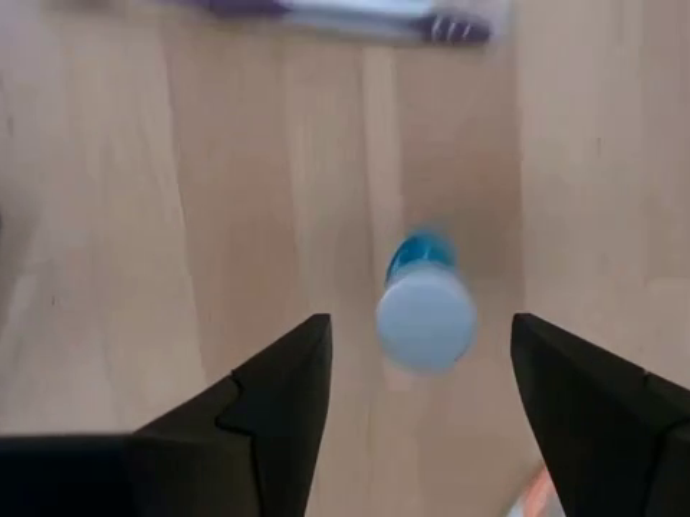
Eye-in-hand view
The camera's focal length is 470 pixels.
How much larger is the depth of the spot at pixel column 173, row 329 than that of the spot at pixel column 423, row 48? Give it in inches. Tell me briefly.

The spot at pixel column 173, row 329 sits 1.4 inches further back.

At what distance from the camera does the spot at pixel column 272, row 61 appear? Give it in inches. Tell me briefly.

Roughly 7.4 inches.

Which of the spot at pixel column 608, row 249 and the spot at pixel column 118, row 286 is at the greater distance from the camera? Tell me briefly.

My answer is the spot at pixel column 118, row 286.

